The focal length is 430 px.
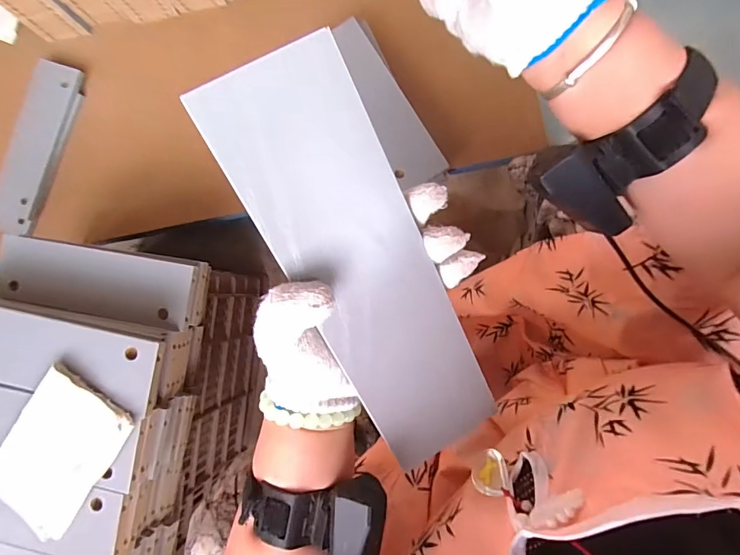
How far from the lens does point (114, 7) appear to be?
0.701m

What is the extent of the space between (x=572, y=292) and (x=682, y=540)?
0.224 metres

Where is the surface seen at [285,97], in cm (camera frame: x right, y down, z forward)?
(-4.3, -9.0, 21.4)

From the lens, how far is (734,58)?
2.450 ft

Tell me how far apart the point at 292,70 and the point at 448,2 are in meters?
0.100

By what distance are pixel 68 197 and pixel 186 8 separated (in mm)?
389

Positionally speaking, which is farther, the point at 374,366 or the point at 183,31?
the point at 183,31

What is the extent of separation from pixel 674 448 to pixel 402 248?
162 mm

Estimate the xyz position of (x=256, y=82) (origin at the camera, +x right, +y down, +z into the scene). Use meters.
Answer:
(-0.055, -0.095, 0.206)

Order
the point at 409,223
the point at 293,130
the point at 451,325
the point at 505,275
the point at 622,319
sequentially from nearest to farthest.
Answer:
the point at 293,130 → the point at 409,223 → the point at 451,325 → the point at 622,319 → the point at 505,275

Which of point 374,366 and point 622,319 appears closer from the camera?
point 374,366

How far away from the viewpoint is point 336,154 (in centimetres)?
23.1

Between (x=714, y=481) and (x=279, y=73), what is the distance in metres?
0.259

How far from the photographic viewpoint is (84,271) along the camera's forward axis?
57.5 centimetres

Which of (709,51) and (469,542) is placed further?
(709,51)

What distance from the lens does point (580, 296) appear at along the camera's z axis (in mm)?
361

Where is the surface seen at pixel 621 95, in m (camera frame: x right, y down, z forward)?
(0.137, -0.099, 0.232)

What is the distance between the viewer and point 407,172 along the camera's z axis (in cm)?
61.3

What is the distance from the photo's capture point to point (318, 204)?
236 mm

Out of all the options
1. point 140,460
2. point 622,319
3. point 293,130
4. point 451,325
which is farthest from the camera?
point 140,460

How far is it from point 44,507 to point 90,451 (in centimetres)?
7.6

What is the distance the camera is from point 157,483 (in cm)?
53.1

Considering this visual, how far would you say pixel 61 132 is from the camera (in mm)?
735
